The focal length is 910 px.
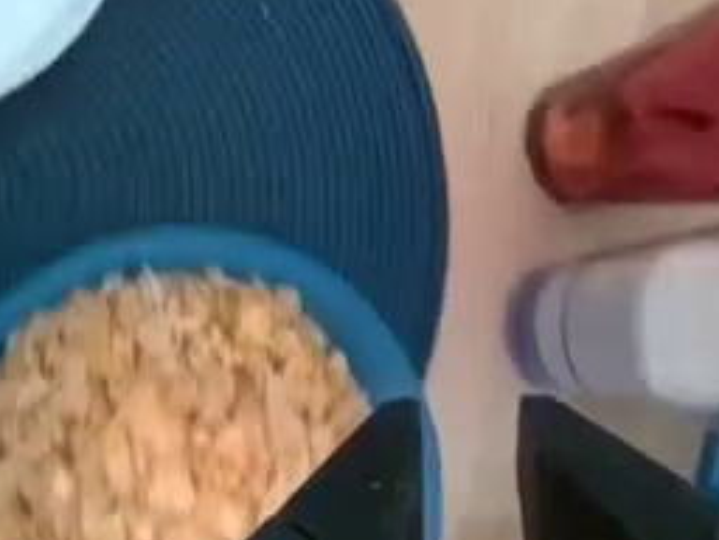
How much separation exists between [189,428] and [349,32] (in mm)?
186

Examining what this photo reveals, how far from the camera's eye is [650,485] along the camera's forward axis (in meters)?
0.079

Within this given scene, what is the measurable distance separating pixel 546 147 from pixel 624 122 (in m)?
0.050

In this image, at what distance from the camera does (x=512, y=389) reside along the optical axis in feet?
1.378

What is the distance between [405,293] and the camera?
15.37 inches

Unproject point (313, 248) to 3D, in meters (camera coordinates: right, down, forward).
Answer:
(-0.019, -0.008, 0.370)

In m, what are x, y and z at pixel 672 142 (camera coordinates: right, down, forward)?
(0.123, -0.050, 0.356)

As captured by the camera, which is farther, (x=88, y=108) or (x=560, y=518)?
(x=88, y=108)

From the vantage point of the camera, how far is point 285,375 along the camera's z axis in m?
0.312

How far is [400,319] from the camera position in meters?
0.389

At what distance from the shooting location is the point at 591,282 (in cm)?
37.7

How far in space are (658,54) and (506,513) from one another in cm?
21.1

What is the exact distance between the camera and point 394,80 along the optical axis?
0.396 meters

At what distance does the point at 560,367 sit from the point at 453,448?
0.196ft

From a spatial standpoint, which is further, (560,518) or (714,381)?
(714,381)

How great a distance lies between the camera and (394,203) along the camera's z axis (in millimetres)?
391

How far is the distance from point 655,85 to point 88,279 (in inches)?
8.90

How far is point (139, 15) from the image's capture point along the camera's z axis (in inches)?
13.50

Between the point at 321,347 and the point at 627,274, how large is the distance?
127 millimetres

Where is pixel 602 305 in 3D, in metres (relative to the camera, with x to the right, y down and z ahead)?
(0.098, 0.014, 0.365)

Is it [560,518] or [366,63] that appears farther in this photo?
[366,63]
